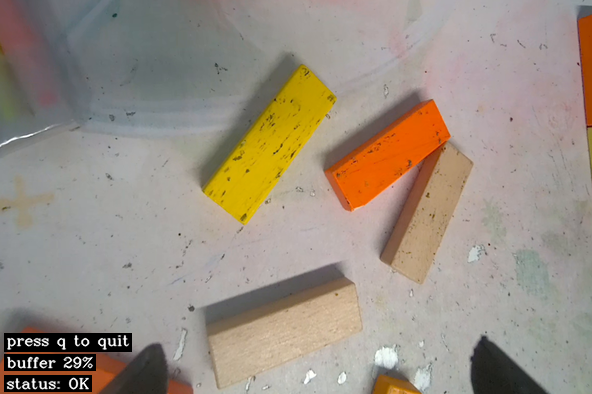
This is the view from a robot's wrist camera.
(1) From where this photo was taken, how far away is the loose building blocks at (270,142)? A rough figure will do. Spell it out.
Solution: Twenty centimetres
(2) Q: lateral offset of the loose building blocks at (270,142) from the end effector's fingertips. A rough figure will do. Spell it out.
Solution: Three centimetres to the left
